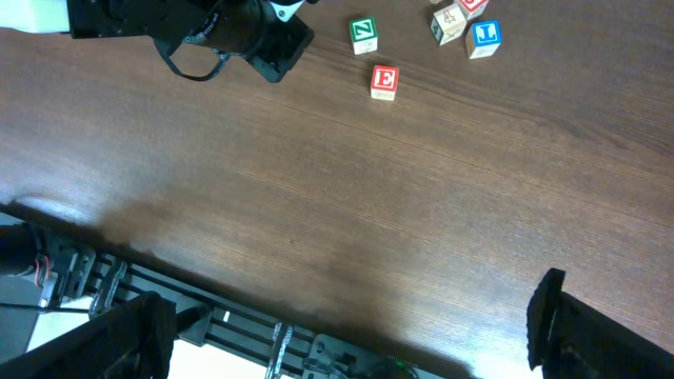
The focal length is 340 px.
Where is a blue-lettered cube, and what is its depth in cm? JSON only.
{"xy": [482, 37], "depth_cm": 40.5}
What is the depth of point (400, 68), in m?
0.444
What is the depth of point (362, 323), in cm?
41.4
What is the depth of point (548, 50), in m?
0.427
